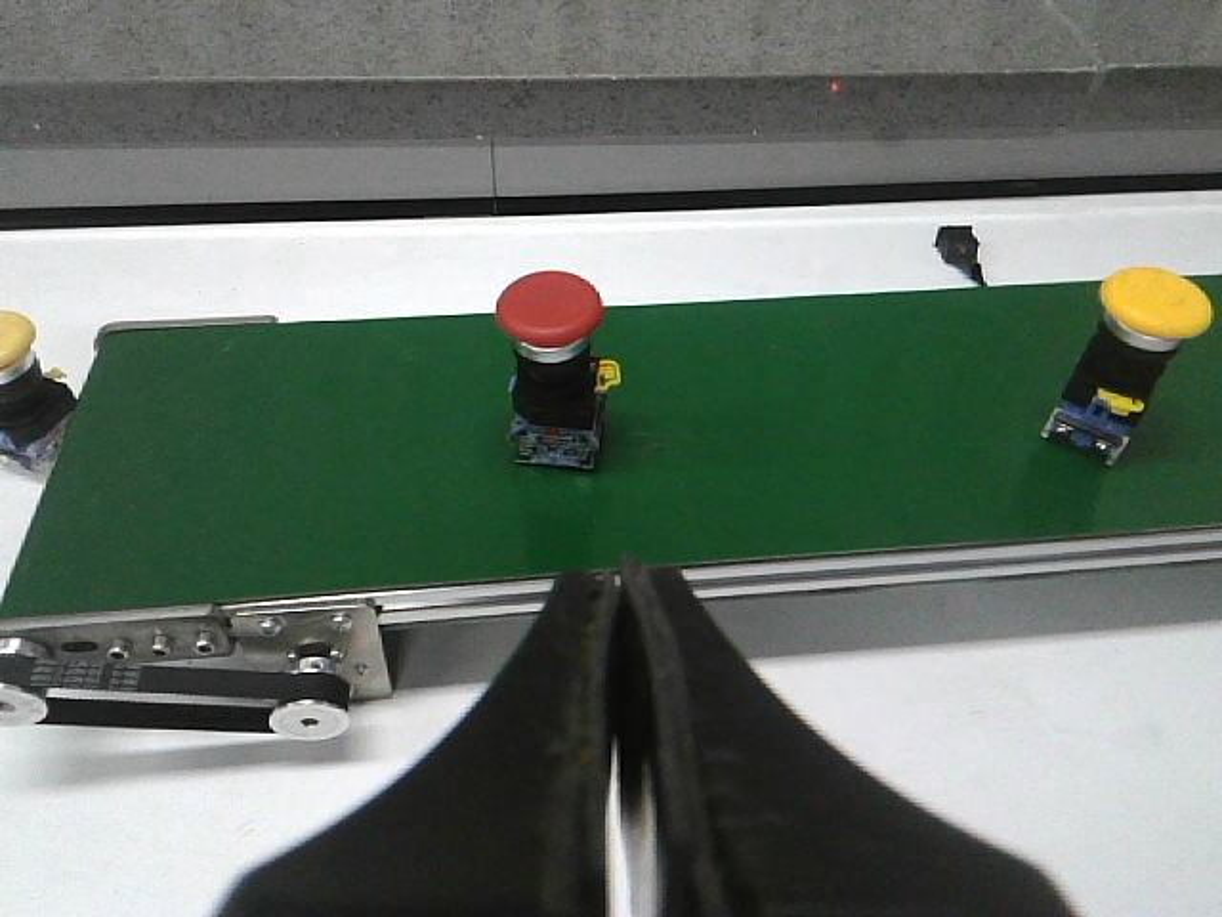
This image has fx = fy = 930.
Moving the round red mushroom-head button seen at (548, 306) horizontally to reach the yellow button seen at (1152, 300): right or left?
[a] left [b] right
[b]
Does the round red mushroom-head button seen at (548, 306) span less than 3 in in width?
[a] No [b] Yes
[b]
